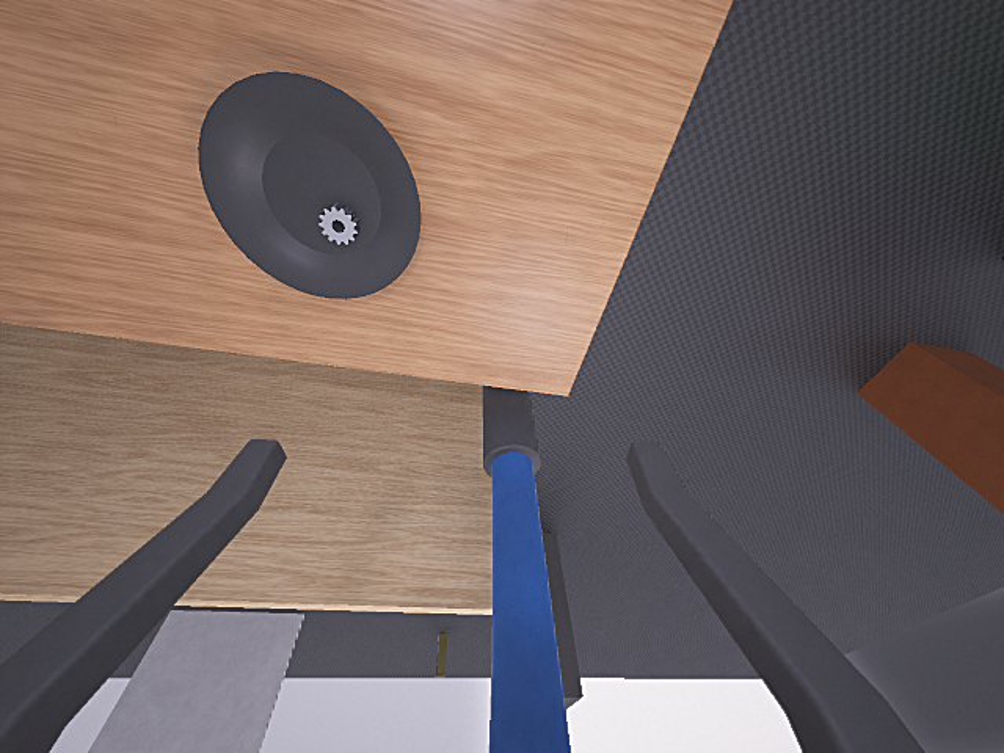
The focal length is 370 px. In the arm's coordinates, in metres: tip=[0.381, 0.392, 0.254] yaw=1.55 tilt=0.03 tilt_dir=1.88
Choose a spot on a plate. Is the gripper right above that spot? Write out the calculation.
Plate: at (303, 170)
Going straight down, the gripper lands at: (473, 203)
Offset right in the image ≈ -0.150 m
Offset up in the image ≈ 0.027 m
Image right, in the arm's axes = (cos(yaw), sin(yaw)) = (cos(1.55), sin(1.55)) = (0.021, 1.000)
Image up, in the arm's axes = (-sin(yaw), cos(yaw)) = (-1.000, 0.021)
Move = offset right · image right + offset up · image up = -0.150 · (0.021, 1.000) + 0.027 · (-1.000, 0.021) = (-0.030, -0.149) m
Target = tip + move = (0.381, 0.392) + (-0.030, -0.149) = (0.351, 0.243) m
Length of the move = √((-0.030)² + (-0.149)²) = 0.152 m
Lined up (within 0.02 m)? 0.152 ≥ 0.02, so no
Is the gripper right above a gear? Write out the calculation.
Gear: at (342, 217)
Going straight down, the gripper lands at: (473, 203)
Offset right in the image ≈ -0.120 m
Offset up in the image ≈ -0.008 m
Image right, in the arm's axes = (cos(yaw), sin(yaw)) = (cos(1.55), sin(1.55)) = (0.021, 1.000)
Image up, in the arm's axes = (-sin(yaw), cos(yaw)) = (-1.000, 0.021)
Move = offset right · image right + offset up · image up = -0.120 · (0.021, 1.000) + (-0.008) · (-1.000, 0.021) = (0.005, -0.120) m
Target = tip + move = (0.381, 0.392) + (0.005, -0.120) = (0.386, 0.272) m
Length of the move = √(0.005² + (-0.120)²) = 0.120 m
Lined up (within 0.02 m)? 0.120 ≥ 0.02, so no
